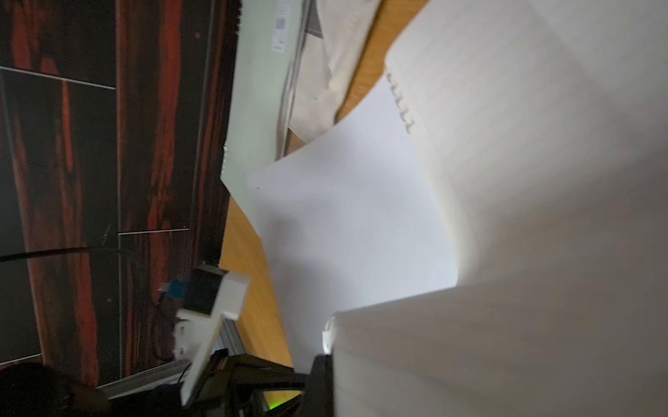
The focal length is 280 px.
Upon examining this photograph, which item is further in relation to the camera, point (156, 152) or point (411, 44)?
point (156, 152)

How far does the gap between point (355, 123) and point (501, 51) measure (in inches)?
4.04

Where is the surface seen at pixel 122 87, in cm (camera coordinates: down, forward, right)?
(-16.0, 39.0, -30.2)

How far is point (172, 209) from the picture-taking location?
1.682 feet

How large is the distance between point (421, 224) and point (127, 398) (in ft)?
0.777

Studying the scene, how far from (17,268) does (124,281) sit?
0.475 feet

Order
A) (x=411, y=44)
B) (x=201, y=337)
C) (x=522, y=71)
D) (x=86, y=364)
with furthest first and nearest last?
1. (x=86, y=364)
2. (x=201, y=337)
3. (x=411, y=44)
4. (x=522, y=71)

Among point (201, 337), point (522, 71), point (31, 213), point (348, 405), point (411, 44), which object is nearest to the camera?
point (348, 405)

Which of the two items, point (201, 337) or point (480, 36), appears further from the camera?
point (201, 337)

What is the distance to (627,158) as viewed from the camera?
11.4 centimetres

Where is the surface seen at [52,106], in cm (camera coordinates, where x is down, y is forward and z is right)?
(-12.5, 35.7, -37.0)

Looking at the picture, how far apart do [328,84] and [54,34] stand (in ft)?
1.180

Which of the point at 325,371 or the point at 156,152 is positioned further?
the point at 156,152

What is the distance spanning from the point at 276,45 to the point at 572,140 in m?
0.281

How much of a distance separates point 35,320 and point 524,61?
0.718 meters

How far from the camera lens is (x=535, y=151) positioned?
0.441ft

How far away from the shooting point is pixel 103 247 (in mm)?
471

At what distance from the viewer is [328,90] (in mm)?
242

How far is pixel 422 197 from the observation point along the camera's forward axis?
178mm

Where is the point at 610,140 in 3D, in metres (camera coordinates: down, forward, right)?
(-0.025, 0.116, 0.108)

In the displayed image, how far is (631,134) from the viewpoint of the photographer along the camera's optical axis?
0.112 meters

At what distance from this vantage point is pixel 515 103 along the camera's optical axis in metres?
0.139

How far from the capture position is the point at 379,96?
0.661 ft
